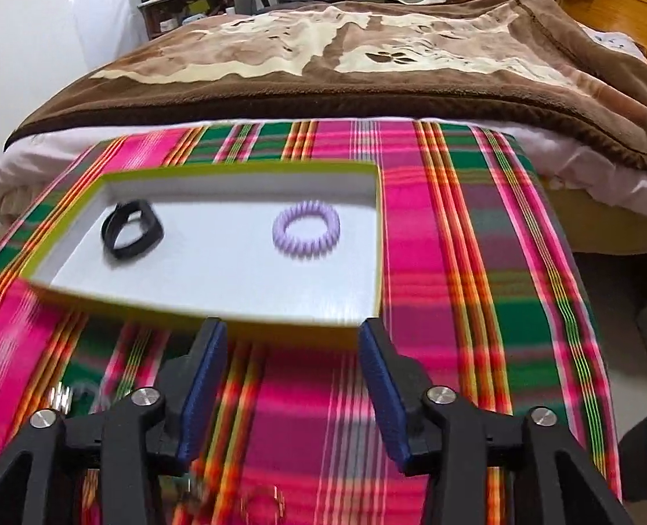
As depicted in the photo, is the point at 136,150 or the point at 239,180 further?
the point at 136,150

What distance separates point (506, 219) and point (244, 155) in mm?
263

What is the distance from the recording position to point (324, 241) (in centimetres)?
25.2

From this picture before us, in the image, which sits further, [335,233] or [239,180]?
[239,180]

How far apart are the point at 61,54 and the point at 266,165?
183.9cm

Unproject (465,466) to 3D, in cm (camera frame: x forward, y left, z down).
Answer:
(5.7, -2.8, 4.0)

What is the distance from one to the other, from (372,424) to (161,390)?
12.5cm

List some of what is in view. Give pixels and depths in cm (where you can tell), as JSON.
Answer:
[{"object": "plaid cloth", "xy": [484, 267], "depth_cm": 23.3}, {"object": "small ring", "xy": [262, 503]}, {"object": "lilac spiral ring", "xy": [306, 230]}, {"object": "black band", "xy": [132, 229]}]

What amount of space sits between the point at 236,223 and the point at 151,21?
2516mm

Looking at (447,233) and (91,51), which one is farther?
(91,51)

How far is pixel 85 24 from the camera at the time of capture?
1.313 metres

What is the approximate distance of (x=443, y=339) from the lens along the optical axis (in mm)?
200

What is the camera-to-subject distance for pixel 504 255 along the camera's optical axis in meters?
0.238

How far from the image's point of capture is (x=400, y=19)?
117.4cm

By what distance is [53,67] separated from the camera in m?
1.189

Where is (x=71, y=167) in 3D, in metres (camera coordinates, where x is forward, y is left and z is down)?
(0.396, 0.351, -0.130)

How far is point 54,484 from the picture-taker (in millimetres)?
44

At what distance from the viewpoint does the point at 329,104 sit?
49.5cm
